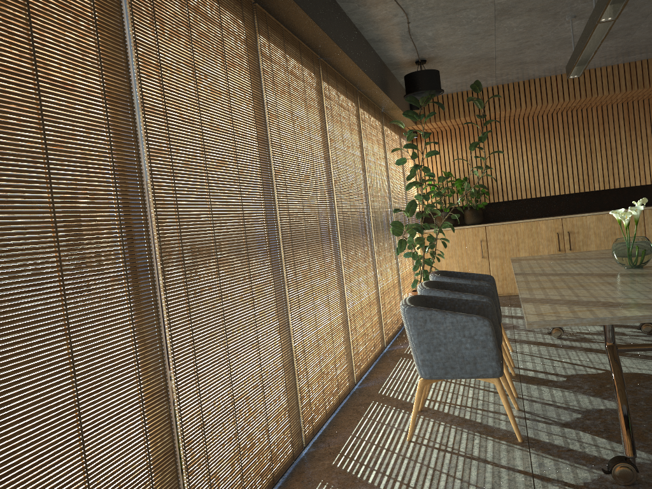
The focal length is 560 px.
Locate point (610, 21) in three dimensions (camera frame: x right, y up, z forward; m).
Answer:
(2.25, 1.76, 4.47)

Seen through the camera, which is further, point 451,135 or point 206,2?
point 451,135

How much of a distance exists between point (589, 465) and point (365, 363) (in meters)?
2.69

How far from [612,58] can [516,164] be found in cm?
244

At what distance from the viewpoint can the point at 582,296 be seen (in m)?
3.44

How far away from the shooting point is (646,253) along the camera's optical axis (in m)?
4.35

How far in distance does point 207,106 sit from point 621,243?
3.35m

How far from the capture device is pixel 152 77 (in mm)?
2537

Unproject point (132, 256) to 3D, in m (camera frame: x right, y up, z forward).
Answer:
(-0.78, -0.05, 2.27)

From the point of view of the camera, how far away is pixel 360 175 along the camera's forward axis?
662 centimetres

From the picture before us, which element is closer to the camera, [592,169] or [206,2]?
[206,2]

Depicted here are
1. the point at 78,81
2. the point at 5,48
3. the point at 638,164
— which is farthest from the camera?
the point at 638,164

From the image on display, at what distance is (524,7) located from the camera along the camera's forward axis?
5688mm

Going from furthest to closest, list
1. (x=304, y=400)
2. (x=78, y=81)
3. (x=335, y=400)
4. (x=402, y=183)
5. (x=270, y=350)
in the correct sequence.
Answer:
(x=402, y=183)
(x=335, y=400)
(x=304, y=400)
(x=270, y=350)
(x=78, y=81)

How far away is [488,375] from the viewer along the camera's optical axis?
370 centimetres

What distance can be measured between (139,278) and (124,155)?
19.8 inches

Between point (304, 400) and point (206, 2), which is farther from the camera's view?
point (304, 400)

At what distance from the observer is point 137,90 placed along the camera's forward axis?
7.99 feet

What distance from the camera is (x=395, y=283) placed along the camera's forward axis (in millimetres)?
7681

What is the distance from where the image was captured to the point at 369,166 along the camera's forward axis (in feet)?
22.3

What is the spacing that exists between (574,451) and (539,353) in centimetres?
246

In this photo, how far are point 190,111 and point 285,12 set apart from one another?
1.57m

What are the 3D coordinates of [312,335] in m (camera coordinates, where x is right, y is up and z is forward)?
(-0.10, -0.69, 4.26)
